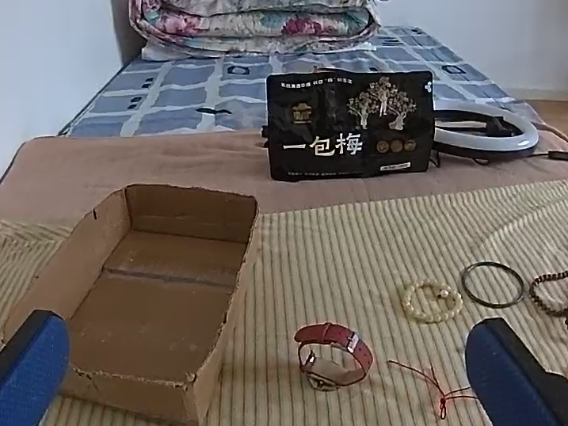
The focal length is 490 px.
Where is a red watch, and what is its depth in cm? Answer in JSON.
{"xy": [328, 332], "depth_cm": 35.7}
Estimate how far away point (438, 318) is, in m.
0.43
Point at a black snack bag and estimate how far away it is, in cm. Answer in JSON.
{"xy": [332, 122], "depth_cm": 66.3}
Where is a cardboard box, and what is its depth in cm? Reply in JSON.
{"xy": [142, 279], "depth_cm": 49.0}
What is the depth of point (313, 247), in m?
0.54
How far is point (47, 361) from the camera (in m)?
0.10
